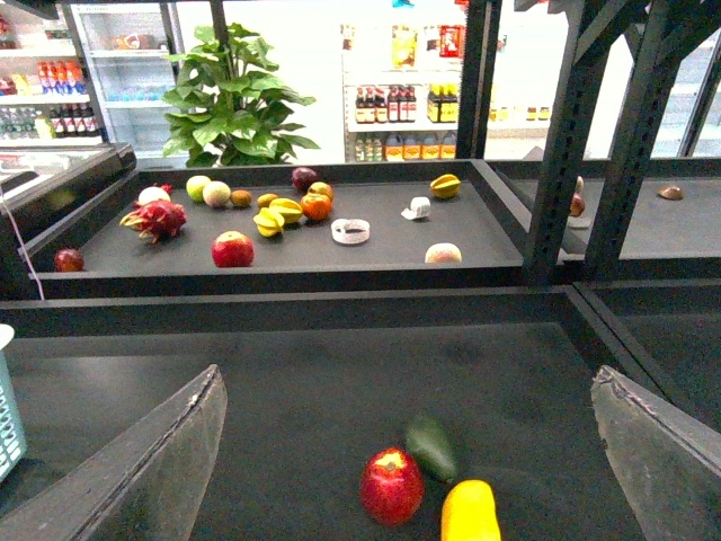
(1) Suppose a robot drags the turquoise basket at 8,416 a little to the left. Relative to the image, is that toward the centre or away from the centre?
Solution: away from the centre
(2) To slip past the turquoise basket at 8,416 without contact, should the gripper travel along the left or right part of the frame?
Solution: right
